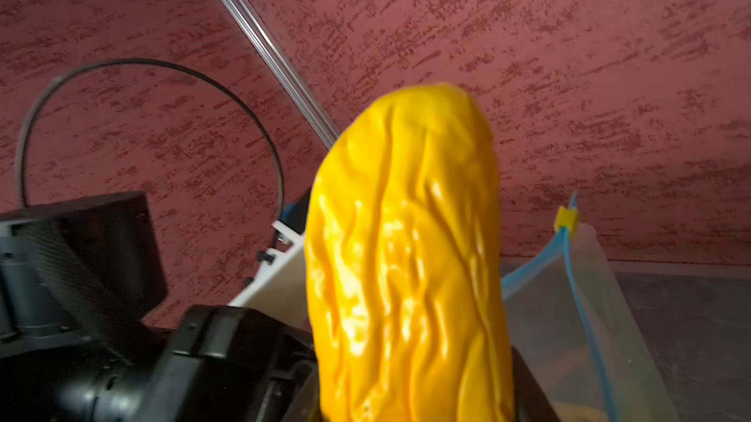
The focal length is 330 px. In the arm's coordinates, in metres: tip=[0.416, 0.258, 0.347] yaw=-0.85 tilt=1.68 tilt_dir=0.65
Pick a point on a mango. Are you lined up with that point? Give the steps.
Mango: pixel (405, 278)
Where the gripper would land, going straight down: (424, 371)
Error right in the picture ≈ 0.017 m, after correcting for the viewing angle (in raw pixels, the point is left of the landing spot)
Error up in the picture ≈ -0.014 m, after correcting for the viewing angle (in raw pixels, the point is above the landing spot)
Picture right, in the arm's axes = (cos(yaw), sin(yaw)) = (cos(-0.85), sin(-0.85)) = (0.660, -0.751)
Picture up, in the arm's axes = (-sin(yaw), cos(yaw)) = (0.751, 0.660)
Move = error right * picture right + error up * picture up = 0.017 * (0.660, -0.751) + (-0.014) * (0.751, 0.660) = (0.001, -0.022) m
Goal = tip + move = (0.416, 0.258) + (0.001, -0.022) = (0.417, 0.236) m
Length of the move = sqrt(0.001^2 + (-0.022)^2) = 0.022 m
Lined up (within 0.02 m)? 0.022 >= 0.02, so no
